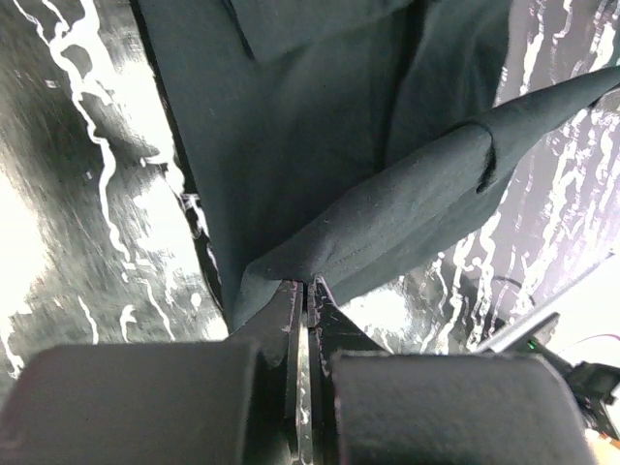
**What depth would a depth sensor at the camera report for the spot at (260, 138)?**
Maybe 20.6 cm.

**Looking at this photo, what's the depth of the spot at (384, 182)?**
About 17.0 cm from the camera.

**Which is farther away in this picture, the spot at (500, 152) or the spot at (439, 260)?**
Farther: the spot at (439, 260)

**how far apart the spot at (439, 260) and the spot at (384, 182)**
Roughly 21.5 cm in a straight line.

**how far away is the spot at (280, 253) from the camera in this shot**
Roughly 16.0 cm from the viewpoint.

